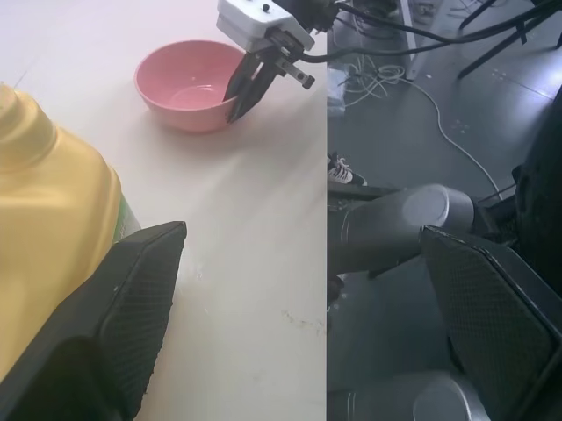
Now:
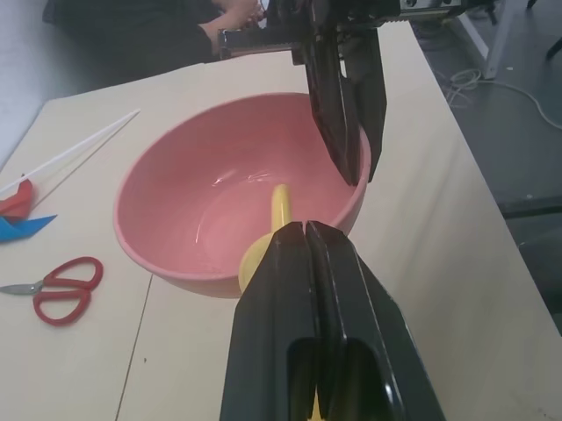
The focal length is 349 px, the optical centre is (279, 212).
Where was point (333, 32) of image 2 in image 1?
moved
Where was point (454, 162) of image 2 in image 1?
[313, 116]
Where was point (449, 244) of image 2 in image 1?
[279, 180]
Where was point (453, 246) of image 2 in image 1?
[282, 182]
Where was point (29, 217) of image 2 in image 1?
out of view
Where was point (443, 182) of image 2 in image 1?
[296, 130]
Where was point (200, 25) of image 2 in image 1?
out of view
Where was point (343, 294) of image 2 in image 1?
on the gripper
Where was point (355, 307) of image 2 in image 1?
on the gripper
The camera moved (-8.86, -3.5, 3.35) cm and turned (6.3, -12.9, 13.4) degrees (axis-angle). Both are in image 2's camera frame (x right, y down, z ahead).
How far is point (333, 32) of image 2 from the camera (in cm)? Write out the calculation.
Match in image 1: it moved, so can't triangulate
Depth by eye: about 15.8 cm
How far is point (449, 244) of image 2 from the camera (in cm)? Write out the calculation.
Match in image 1: (279, 180)
Lens distortion: small
Without the rotation = (279, 180) rotated by (-6.3, 12.9, -13.4) degrees = (355, 210)
Disparity in x = 355 - 449 = -94 px
Pixels from centre = 355 - 279 = 76 px
Depth = (focal length * move right - pixels from centre * move ahead) / disparity = (349 * (-8.86) - 76 * 3.35) / (-94) = (-3092.14 - 254.6) / (-94) = -3346.74 / (-94) = 35.6 cm
